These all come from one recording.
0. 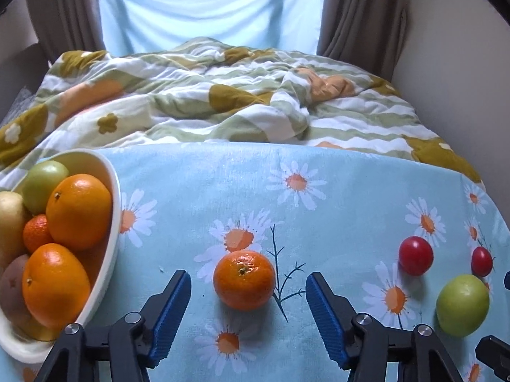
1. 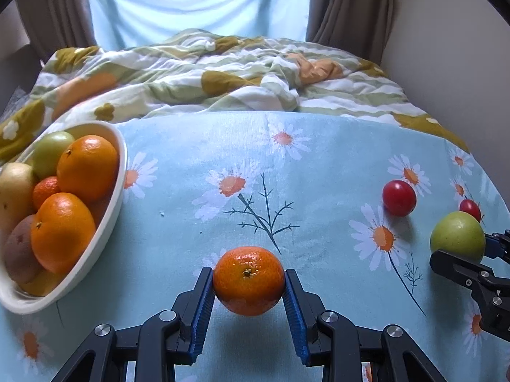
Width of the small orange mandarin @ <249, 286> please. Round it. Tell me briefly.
Just about 3 centimeters.
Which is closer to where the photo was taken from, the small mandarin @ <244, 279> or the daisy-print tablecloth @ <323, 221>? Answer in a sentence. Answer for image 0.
I'd say the small mandarin.
